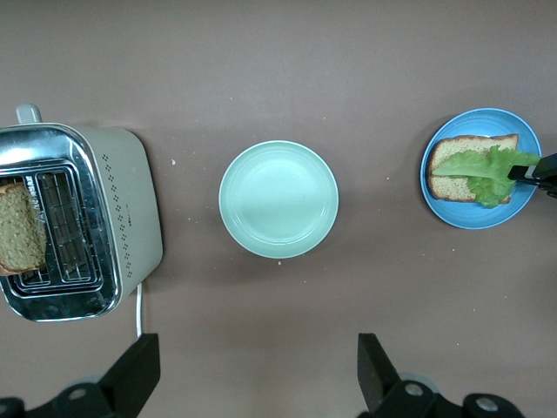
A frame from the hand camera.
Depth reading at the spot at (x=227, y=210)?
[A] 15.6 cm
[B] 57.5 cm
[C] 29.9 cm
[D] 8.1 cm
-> [B]
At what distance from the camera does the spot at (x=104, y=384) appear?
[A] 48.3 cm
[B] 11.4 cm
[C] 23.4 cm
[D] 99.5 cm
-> [B]
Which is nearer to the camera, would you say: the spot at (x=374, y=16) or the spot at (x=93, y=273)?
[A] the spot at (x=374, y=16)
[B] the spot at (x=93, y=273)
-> [B]
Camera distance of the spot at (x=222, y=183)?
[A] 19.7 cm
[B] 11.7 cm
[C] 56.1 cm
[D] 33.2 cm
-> [C]
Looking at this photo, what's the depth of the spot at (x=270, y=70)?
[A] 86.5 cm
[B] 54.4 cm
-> [B]
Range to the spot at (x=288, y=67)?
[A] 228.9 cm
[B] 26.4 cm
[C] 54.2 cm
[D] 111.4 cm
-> [C]
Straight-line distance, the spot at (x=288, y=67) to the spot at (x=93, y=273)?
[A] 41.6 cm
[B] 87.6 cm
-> [A]
